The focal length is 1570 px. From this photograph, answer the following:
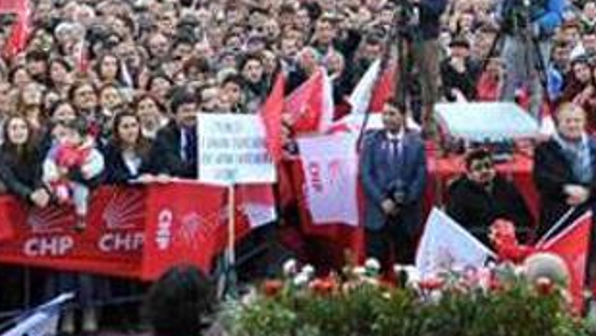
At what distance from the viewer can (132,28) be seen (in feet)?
63.9

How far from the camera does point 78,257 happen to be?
10950 mm

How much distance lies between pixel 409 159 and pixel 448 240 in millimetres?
2887

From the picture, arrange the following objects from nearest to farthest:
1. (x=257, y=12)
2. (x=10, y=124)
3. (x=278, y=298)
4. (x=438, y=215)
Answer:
1. (x=278, y=298)
2. (x=438, y=215)
3. (x=10, y=124)
4. (x=257, y=12)

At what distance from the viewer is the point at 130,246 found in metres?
11.1

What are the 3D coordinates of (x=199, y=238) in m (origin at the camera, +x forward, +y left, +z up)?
(11.06, 0.69, -0.50)

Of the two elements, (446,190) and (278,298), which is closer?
(278,298)

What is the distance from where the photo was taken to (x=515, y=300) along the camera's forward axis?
5336 millimetres

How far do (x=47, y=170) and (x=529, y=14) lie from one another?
16.0 feet

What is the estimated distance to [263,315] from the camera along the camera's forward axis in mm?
5260

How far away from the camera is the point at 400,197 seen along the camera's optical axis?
11.0 m

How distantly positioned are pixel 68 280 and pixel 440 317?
20.3 ft

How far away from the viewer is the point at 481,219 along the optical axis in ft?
35.6

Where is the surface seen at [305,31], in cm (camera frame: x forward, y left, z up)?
(1820, -9, 158)

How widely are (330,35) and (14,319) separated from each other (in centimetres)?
754

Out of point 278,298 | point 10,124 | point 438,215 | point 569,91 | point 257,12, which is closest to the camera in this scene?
point 278,298

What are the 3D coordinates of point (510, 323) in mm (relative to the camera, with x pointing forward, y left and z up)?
(5287, -709, -519)

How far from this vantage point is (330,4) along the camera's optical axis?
21548 mm

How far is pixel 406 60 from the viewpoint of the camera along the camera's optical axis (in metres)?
12.4

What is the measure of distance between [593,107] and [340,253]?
278 cm

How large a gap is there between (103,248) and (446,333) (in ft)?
19.9

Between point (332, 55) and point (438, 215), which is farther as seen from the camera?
point (332, 55)

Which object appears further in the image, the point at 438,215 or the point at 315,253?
the point at 315,253
